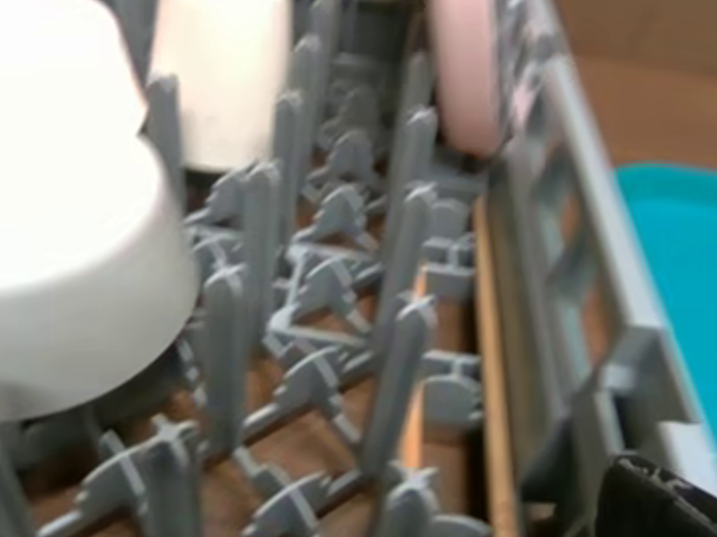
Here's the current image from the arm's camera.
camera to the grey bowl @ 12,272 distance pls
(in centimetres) 16.0 centimetres
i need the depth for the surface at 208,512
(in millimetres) 218 millimetres
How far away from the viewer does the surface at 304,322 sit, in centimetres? 27.7 centimetres
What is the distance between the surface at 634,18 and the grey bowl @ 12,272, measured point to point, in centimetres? 52.8 centimetres
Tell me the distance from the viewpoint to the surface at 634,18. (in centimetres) 53.8 centimetres
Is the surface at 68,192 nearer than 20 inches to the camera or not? Yes
